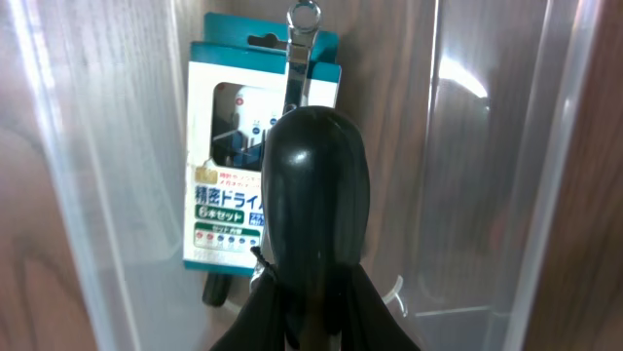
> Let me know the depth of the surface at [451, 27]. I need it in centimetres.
roughly 19.6 centimetres
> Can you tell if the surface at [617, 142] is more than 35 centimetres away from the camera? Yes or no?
no
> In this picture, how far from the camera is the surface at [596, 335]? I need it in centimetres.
roughly 27.7 centimetres
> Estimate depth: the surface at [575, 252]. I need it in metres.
roughly 0.251 metres
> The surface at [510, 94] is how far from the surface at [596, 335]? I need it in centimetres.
roughly 23.9 centimetres
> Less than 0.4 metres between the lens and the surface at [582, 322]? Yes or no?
yes
